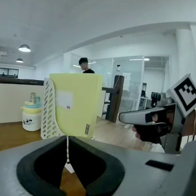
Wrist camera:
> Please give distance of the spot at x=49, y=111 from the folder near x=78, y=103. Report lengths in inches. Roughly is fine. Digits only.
5
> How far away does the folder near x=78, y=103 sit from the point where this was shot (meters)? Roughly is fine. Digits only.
0.26
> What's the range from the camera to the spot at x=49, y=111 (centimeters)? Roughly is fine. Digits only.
30
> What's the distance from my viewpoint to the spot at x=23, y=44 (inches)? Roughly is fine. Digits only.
84
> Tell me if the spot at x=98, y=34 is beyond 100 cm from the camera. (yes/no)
Yes.
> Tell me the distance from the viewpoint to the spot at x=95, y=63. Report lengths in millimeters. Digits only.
4275
